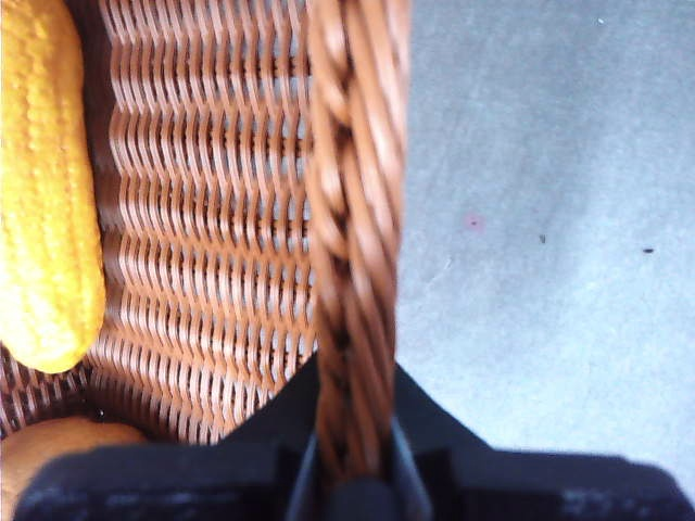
Q1. Distance of the surface at column 43, row 51 from the lens, in metres?
A1. The surface at column 43, row 51 sits about 0.185m away.

Q2. Find which of the surface at column 495, row 246 and the yellow lumpy vegetable near column 42, row 194 lies farther from the camera.
A2. The surface at column 495, row 246, it's more distant.

Q3. What's the depth to the surface at column 308, row 492, in metres?
A3. 0.077m or so.

Q4. For this image, determine the depth of the surface at column 57, row 91. Measure in metres.
A4. Around 0.190m.

